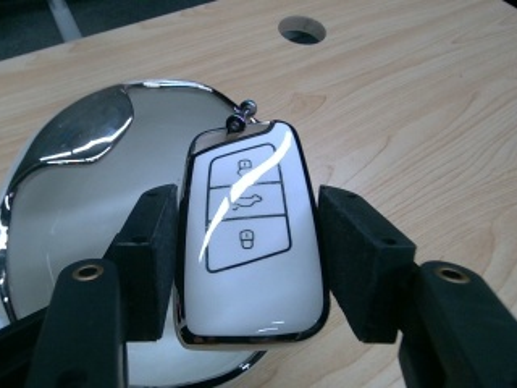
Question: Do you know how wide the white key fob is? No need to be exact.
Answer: ~37 millimetres

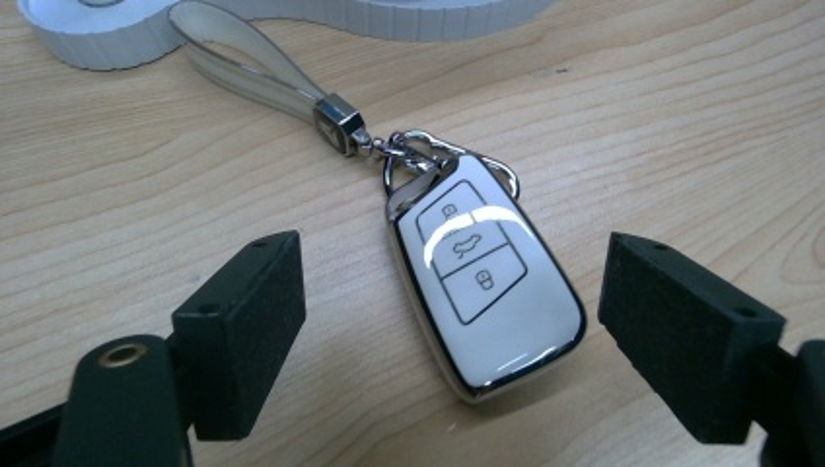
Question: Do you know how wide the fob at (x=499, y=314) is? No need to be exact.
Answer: ~38 millimetres

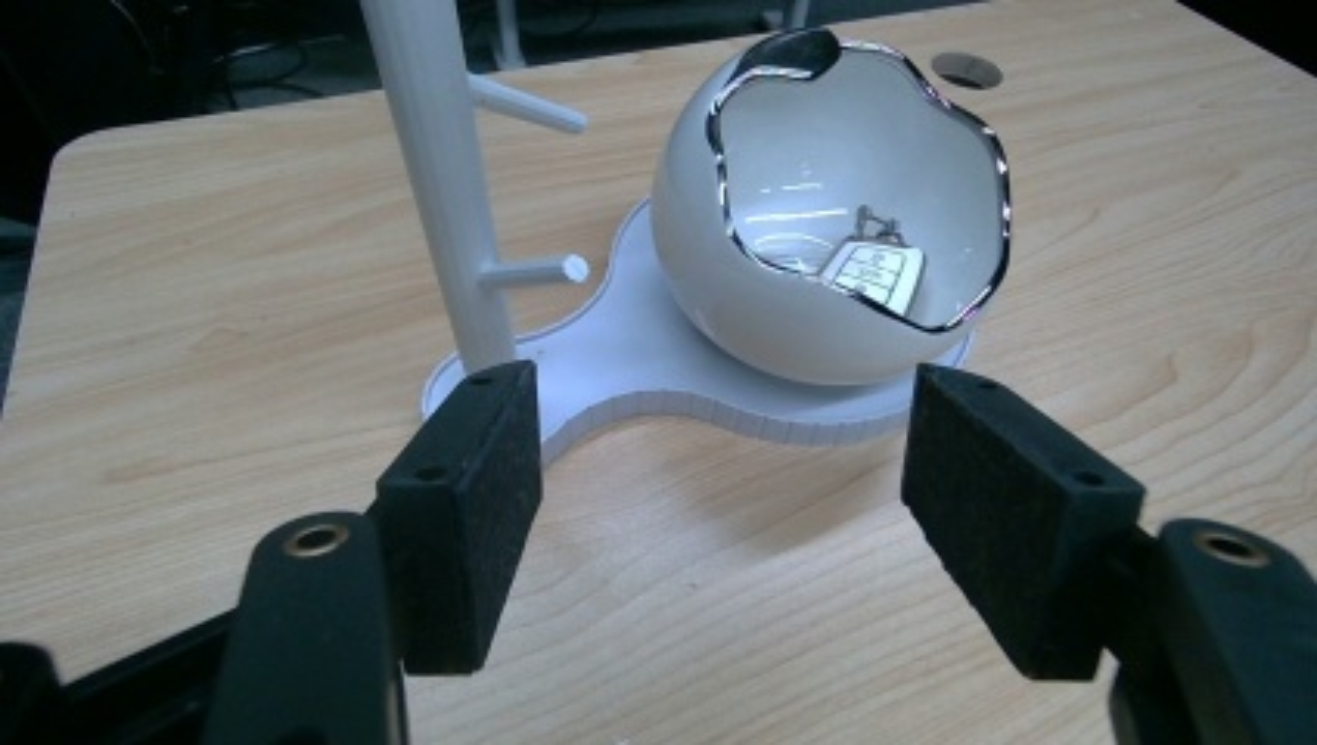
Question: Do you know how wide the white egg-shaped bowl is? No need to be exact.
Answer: ~122 millimetres

